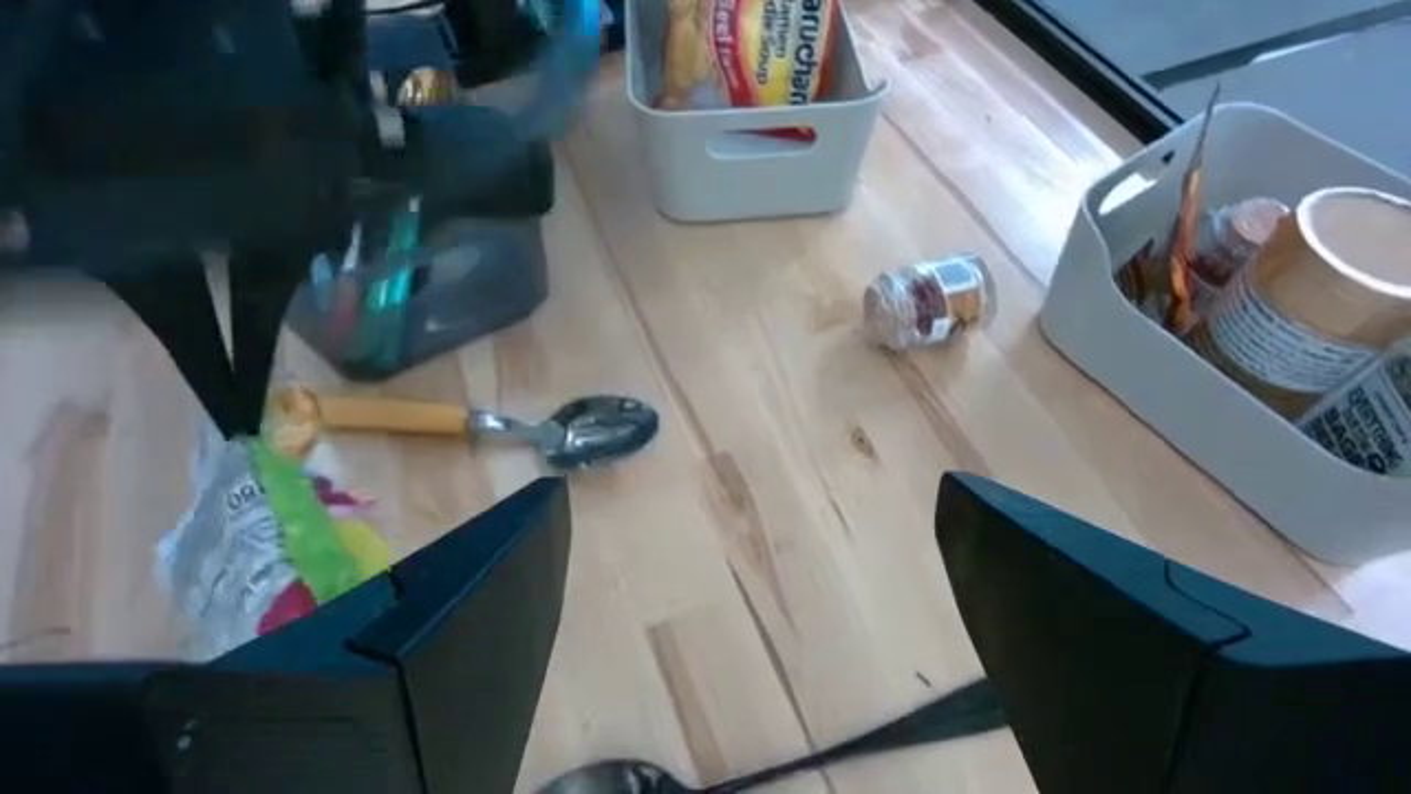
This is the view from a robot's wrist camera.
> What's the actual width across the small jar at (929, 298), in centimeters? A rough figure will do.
Around 4 cm across.
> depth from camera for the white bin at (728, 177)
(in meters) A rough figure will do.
About 0.40 m.
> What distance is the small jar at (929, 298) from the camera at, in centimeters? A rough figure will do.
It's 35 cm away.
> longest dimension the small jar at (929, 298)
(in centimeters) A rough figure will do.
Probably 6 cm.
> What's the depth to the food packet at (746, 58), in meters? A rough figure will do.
It's roughly 0.44 m from the lens.
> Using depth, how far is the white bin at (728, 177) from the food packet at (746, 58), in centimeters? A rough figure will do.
The distance is about 10 cm.
